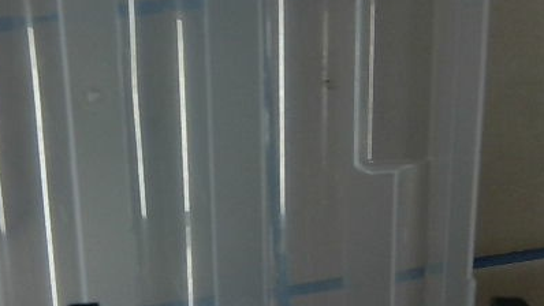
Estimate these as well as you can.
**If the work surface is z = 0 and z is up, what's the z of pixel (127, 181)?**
0 centimeters.

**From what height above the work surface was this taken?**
46 centimeters.

